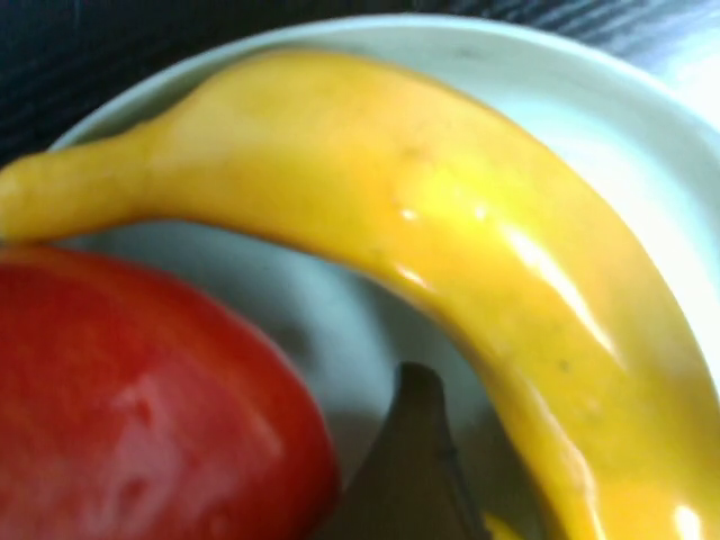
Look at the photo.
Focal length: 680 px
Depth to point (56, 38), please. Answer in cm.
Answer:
13.0
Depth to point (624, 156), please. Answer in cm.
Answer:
12.7
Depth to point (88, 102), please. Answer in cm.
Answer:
13.3
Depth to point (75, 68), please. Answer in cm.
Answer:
13.2
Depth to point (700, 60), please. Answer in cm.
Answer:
12.5
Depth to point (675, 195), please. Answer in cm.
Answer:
12.8
